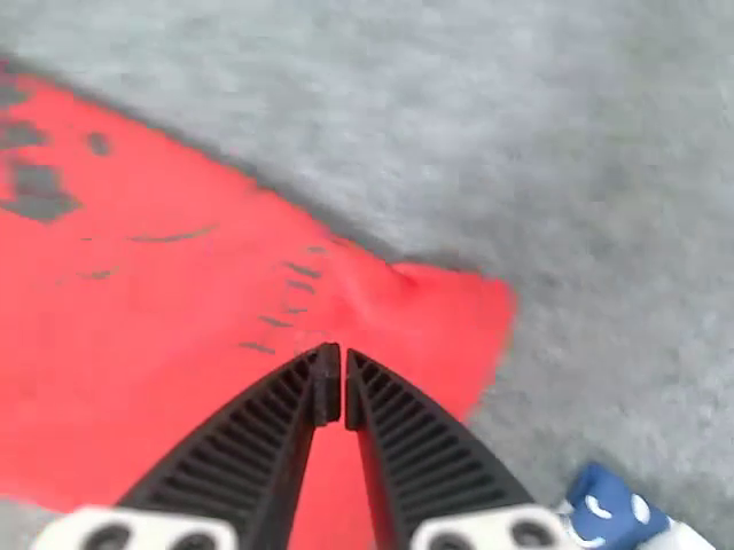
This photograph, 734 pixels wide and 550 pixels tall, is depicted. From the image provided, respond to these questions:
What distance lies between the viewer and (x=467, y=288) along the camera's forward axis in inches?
8.03

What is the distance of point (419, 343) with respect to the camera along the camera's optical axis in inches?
8.13

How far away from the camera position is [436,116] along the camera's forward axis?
0.193 m

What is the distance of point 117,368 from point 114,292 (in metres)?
0.029

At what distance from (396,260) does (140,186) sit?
96mm

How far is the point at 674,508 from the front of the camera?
0.241 meters

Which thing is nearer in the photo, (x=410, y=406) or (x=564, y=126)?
(x=410, y=406)

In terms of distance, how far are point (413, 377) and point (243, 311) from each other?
72 millimetres

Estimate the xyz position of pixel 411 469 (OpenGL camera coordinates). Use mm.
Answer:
(6, -34, -90)

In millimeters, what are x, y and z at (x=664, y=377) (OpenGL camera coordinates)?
(125, -45, -227)

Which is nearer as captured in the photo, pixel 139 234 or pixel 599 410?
pixel 139 234

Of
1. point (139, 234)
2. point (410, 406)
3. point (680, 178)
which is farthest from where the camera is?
point (680, 178)

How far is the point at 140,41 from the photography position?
6.90 inches

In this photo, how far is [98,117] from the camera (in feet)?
0.582

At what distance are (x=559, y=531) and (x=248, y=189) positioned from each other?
0.152 meters

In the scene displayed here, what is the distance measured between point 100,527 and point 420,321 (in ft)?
0.475

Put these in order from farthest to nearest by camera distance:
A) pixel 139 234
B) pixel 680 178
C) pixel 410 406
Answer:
pixel 680 178 > pixel 139 234 > pixel 410 406

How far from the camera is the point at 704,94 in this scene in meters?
0.205

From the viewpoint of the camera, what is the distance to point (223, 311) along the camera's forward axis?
19.6cm

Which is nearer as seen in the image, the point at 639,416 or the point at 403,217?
the point at 403,217

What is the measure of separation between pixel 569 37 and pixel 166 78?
14.6cm

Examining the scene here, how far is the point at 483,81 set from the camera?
0.193 m

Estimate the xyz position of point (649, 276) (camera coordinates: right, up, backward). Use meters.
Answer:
(0.113, 0.000, -0.217)
